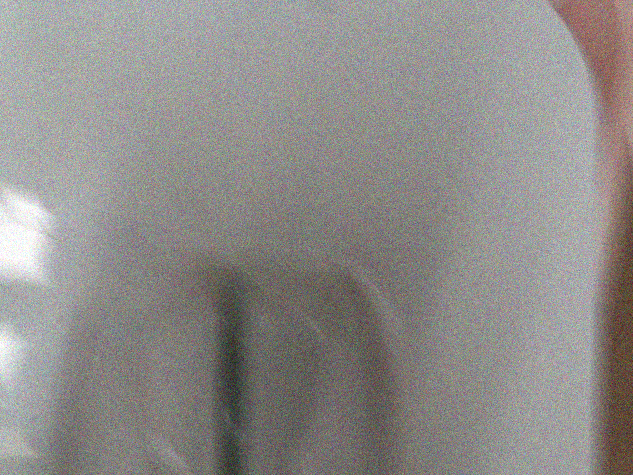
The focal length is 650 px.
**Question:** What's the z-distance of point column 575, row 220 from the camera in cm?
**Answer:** 20.8 centimeters.

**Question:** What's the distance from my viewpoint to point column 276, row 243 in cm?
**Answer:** 20.2 centimeters.

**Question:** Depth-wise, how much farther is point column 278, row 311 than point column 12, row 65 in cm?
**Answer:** 3.3 centimeters.

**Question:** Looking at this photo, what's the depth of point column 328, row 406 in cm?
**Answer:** 20.7 centimeters.

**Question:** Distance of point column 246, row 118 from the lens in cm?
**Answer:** 19.1 centimeters.

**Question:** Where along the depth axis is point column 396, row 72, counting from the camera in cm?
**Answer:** 19.9 centimeters.

